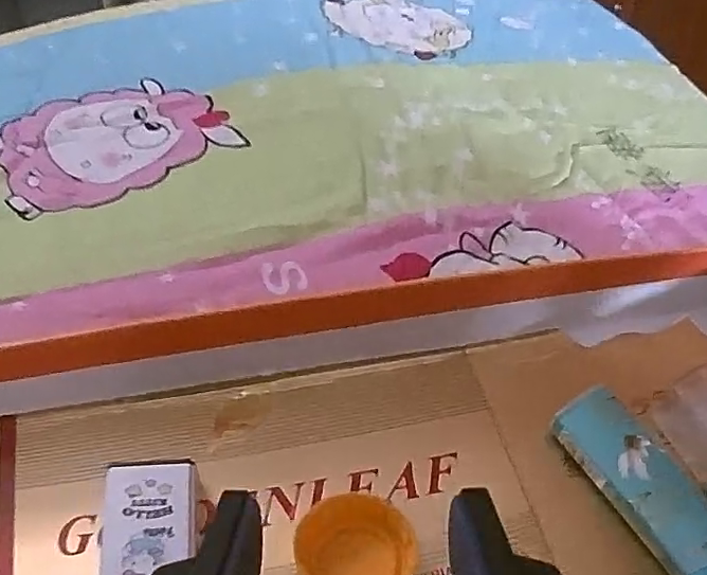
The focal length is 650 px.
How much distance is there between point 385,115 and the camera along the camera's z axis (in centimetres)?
30.7

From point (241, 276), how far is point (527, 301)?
99 mm

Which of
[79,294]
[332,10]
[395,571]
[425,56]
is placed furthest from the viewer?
[332,10]

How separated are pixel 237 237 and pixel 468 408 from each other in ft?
0.357

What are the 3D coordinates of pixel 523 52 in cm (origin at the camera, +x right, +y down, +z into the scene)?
(10.4, -14.7, 37.6)

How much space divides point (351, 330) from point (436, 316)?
26mm

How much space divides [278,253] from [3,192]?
13.7cm

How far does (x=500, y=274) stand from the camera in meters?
0.190

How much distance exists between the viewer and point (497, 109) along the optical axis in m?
0.321

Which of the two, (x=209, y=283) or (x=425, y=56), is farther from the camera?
(x=425, y=56)

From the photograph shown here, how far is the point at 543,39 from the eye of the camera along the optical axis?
39.5cm

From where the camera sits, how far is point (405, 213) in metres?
0.256

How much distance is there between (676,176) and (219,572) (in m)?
0.293

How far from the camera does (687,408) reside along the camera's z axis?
177mm

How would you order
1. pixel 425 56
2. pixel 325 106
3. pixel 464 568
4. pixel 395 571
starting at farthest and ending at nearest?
pixel 425 56 → pixel 325 106 → pixel 395 571 → pixel 464 568

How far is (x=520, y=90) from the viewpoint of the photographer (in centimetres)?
34.0

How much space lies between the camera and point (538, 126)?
314 mm

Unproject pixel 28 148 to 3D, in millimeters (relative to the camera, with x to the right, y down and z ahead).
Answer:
(-159, -70, 286)

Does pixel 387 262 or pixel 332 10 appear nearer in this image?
pixel 387 262

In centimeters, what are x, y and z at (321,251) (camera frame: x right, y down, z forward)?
(-1.2, -1.3, 23.9)

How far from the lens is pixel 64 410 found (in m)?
0.183

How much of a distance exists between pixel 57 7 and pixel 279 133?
1.419m
